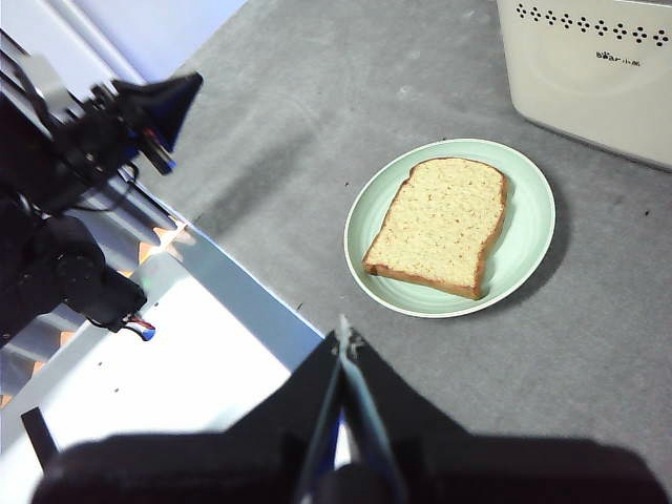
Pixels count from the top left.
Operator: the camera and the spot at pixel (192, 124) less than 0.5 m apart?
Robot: no
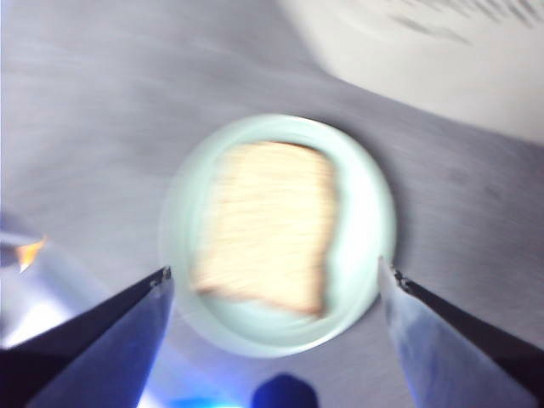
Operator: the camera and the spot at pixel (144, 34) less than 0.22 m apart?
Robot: no
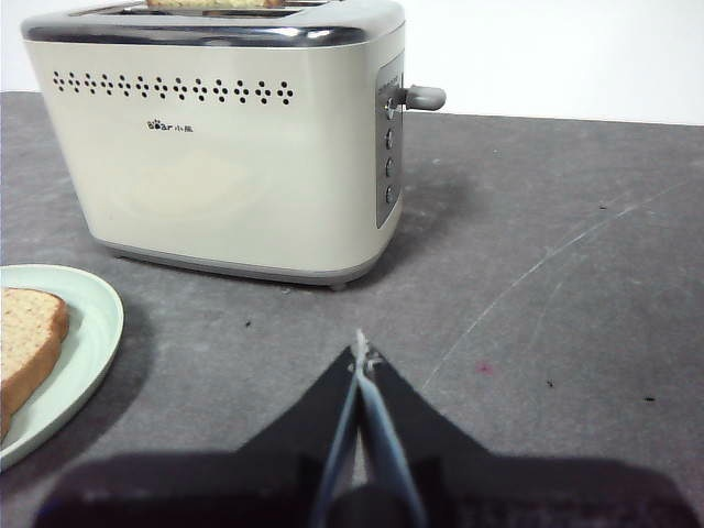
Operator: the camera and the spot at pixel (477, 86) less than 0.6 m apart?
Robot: no
